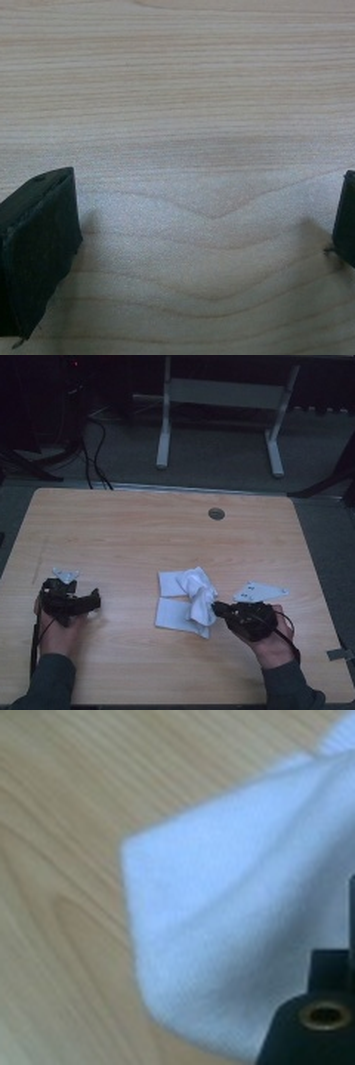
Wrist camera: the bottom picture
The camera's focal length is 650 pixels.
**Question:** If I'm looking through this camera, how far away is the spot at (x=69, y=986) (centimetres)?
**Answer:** ~22.3 centimetres.

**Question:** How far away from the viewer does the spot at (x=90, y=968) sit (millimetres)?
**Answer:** ~225 millimetres.

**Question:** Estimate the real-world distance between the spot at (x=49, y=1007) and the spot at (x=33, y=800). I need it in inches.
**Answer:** ~3.6 inches.

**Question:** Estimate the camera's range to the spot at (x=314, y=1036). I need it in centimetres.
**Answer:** ~6.7 centimetres.

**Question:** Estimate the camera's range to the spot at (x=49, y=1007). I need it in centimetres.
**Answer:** ~22.1 centimetres.

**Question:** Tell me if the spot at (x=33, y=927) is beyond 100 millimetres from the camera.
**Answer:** Yes.

